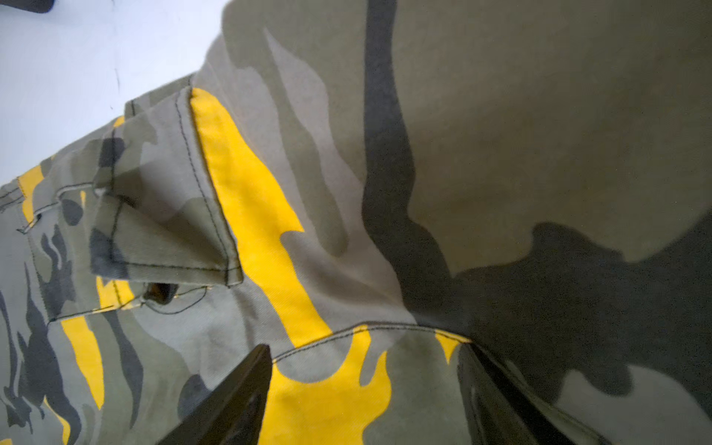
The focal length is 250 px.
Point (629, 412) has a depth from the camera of 0.073 metres.
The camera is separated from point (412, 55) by 0.065 metres.
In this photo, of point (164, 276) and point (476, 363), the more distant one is point (164, 276).
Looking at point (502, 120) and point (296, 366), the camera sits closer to point (502, 120).
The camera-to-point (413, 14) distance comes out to 0.062 metres.
